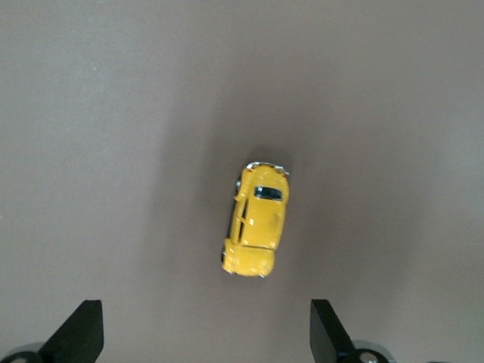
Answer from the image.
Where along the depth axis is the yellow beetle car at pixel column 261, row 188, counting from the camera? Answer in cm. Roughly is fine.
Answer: I'd say 29 cm.
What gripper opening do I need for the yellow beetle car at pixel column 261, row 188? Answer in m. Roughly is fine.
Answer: I'd put it at 0.04 m.
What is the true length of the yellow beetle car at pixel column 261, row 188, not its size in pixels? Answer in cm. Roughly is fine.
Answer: I make the yellow beetle car at pixel column 261, row 188 about 10 cm.
